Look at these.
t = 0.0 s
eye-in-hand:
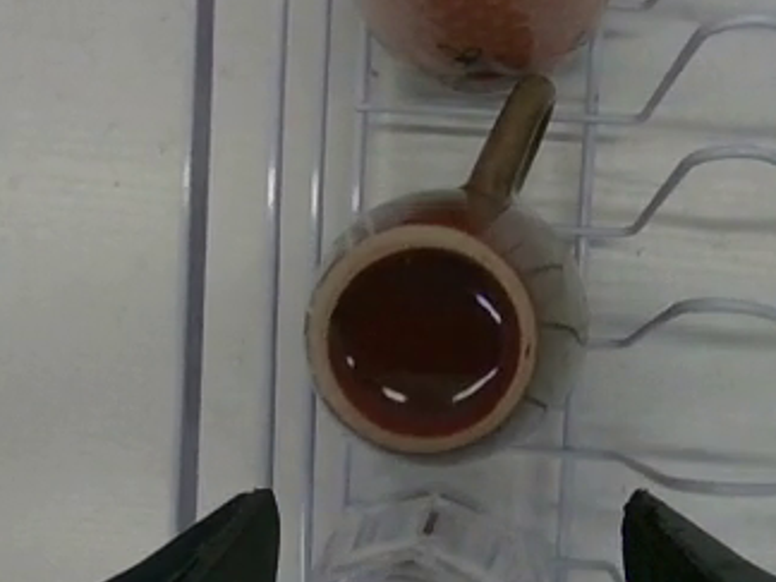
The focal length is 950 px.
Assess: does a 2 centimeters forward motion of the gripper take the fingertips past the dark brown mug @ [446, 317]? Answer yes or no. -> no
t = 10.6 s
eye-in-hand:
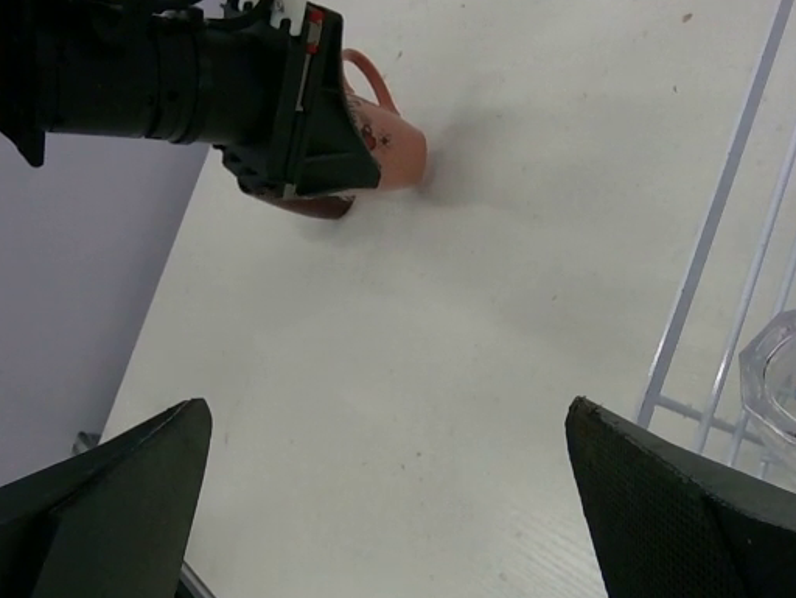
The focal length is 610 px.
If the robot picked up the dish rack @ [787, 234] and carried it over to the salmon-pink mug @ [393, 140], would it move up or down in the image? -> up
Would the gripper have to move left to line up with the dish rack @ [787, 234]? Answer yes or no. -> no
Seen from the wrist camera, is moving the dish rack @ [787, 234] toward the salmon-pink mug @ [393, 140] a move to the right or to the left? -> left
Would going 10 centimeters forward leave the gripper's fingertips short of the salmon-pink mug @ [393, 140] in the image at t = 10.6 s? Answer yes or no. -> yes
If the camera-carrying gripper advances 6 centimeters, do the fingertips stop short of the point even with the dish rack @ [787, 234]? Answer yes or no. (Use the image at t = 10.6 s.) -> yes
